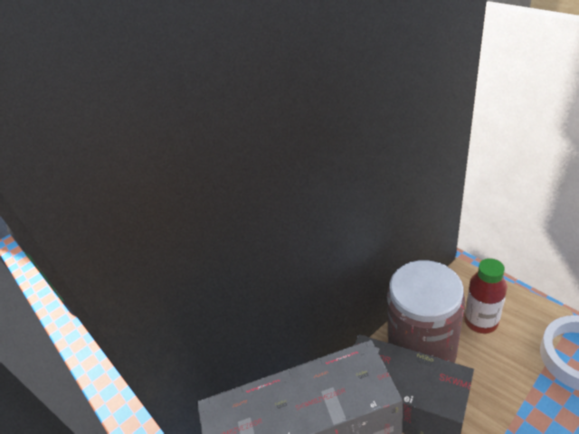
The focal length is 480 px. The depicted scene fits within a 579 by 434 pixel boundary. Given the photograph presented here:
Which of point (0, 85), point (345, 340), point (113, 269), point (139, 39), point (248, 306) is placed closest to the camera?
point (0, 85)

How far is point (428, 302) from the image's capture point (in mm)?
534

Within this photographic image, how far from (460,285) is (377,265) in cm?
9.9

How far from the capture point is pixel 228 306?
43.6cm

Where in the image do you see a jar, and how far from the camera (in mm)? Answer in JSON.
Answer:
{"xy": [425, 309], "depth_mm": 528}

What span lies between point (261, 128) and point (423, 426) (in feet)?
1.257

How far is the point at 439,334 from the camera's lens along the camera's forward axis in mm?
540

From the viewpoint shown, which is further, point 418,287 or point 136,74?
point 418,287

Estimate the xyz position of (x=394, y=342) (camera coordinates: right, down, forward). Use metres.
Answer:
(0.131, 0.156, 0.592)

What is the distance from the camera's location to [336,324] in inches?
23.15

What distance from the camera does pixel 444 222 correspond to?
0.661m

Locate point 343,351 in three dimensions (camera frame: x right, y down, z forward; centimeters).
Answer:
(4.7, 11.8, 41.6)

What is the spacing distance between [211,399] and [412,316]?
0.247 meters

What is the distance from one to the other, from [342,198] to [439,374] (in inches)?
9.16

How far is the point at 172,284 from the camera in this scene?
1.243ft

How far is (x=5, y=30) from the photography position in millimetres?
232

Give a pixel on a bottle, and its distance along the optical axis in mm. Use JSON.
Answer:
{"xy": [486, 297], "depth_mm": 596}

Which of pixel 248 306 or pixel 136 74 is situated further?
pixel 248 306

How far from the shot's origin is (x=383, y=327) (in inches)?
26.63
